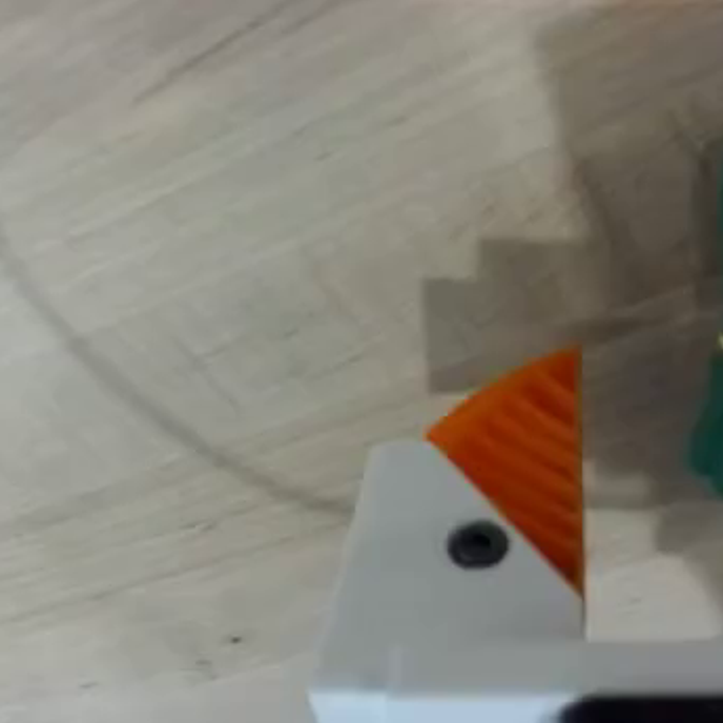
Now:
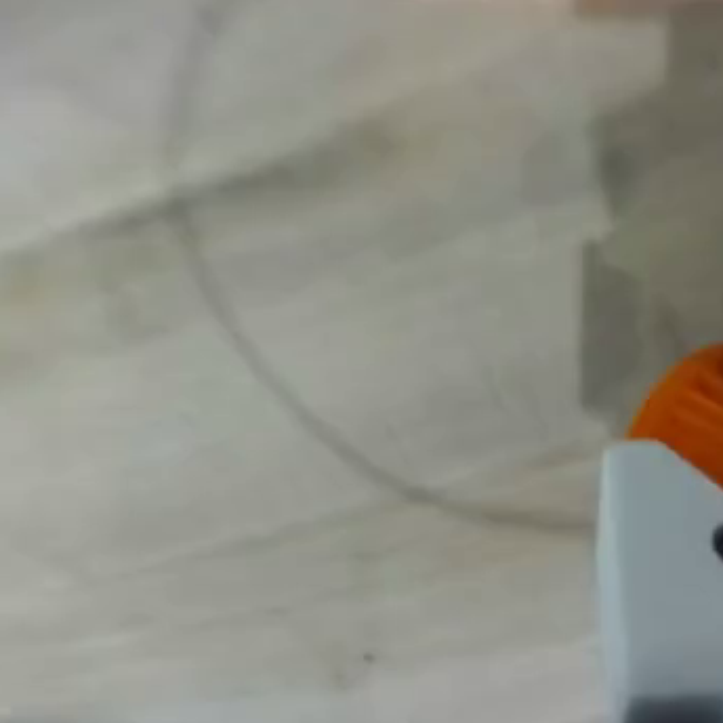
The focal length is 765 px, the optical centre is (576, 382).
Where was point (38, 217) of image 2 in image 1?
out of view
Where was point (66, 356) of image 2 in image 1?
out of view
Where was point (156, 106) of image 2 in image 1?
out of view
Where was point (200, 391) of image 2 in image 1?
out of view
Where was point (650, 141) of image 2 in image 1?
out of view
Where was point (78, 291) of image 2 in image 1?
out of view
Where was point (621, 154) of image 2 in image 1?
out of view
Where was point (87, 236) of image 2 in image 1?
out of view
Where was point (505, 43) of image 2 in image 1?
out of view
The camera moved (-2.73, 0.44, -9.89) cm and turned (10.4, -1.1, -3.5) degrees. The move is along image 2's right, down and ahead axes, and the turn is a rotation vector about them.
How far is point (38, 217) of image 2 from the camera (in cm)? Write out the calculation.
Same point in image 1: out of view, so can't triangulate
Depth by eye ≈ 29.5 cm
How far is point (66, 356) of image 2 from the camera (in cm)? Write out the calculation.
Same point in image 1: out of view, so can't triangulate
Depth by eye ≈ 31.3 cm
